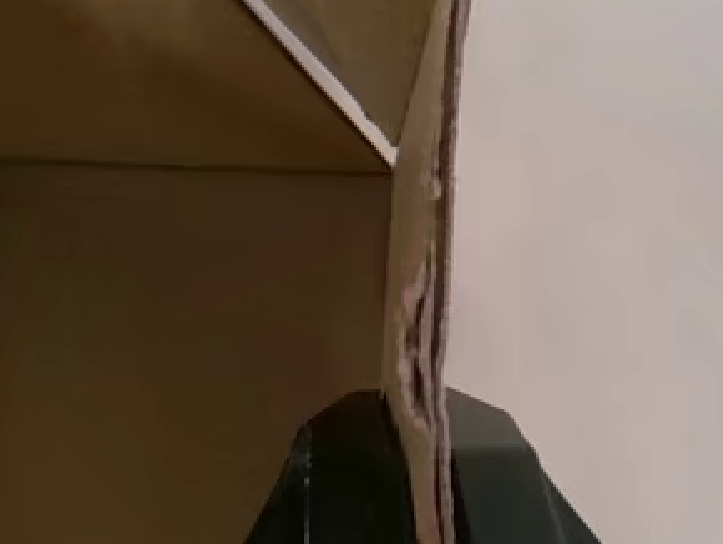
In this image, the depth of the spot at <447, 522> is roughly 0.061 meters.
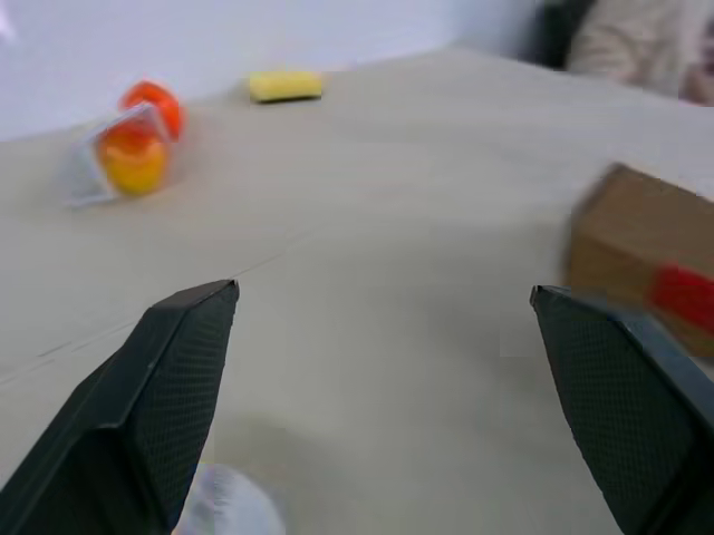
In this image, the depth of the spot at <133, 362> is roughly 0.063 meters.
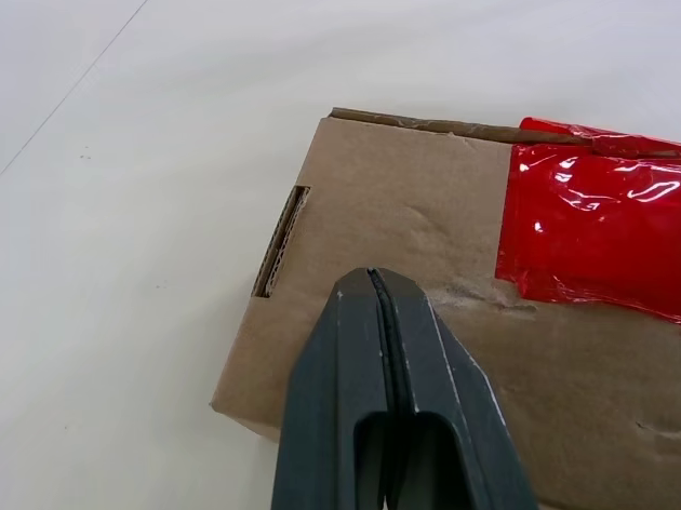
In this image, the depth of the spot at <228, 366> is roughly 0.095 meters.
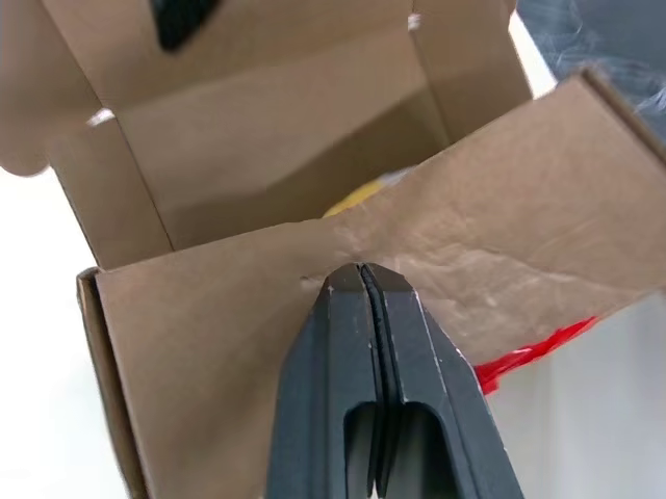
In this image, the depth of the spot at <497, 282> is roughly 0.110 meters.
